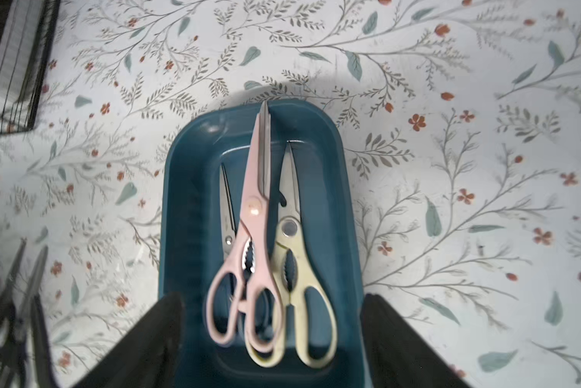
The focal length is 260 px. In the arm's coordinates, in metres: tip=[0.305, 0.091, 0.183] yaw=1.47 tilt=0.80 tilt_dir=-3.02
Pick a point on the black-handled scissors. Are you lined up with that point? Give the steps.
Black-handled scissors: pixel (7, 367)
Spot straight below the gripper: (313, 271)
Error right in the image ≈ -0.364 m
Error up in the image ≈ -0.110 m
Image right, in the arm's axes = (cos(yaw), sin(yaw)) = (cos(1.47), sin(1.47)) = (0.101, 0.995)
Image up, in the arm's axes = (-sin(yaw), cos(yaw)) = (-0.995, 0.101)
Move = error right * image right + error up * image up = -0.364 * (0.101, 0.995) + (-0.110) * (-0.995, 0.101) = (0.073, -0.373) m
New position = tip + move = (0.305, 0.091) + (0.073, -0.373) = (0.378, -0.282) m
Distance to move = sqrt(0.073^2 + (-0.373)^2) = 0.380 m
Lined up (within 0.02 m)? 0.380 >= 0.02, so no
